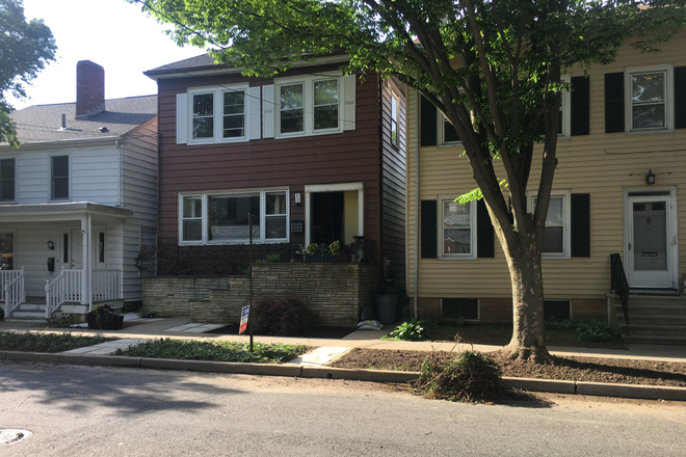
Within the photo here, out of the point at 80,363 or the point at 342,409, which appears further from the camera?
the point at 80,363

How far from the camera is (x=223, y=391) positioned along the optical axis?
6.91 metres

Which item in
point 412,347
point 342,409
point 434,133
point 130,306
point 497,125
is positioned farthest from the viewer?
point 130,306

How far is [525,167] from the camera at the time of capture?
8281 mm

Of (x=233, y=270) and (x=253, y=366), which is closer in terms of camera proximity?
(x=253, y=366)

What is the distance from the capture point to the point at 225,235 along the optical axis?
1496 cm

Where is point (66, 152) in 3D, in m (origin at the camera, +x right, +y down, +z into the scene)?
(-8.65, -2.38, 15.83)

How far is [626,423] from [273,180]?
35.8 ft

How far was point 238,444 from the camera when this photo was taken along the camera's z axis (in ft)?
15.5

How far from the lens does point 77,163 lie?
51.3 ft

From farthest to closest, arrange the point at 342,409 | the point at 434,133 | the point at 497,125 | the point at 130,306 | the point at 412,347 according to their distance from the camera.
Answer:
the point at 130,306 → the point at 434,133 → the point at 412,347 → the point at 497,125 → the point at 342,409

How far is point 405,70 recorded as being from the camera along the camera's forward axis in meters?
8.69

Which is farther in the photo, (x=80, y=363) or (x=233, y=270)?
(x=233, y=270)

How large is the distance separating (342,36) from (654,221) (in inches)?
328

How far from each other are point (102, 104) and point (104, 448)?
16.7m

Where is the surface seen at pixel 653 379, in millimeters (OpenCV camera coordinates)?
(4285, 2089, 7004)

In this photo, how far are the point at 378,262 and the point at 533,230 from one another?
20.1 feet

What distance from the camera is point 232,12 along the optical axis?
876 centimetres

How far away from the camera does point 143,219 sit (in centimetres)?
1614

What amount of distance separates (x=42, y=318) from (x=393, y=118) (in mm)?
11472

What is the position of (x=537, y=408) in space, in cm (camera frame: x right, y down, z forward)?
(233, 215, 605)

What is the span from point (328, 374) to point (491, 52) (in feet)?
19.2

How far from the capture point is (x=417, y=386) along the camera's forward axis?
22.9 ft
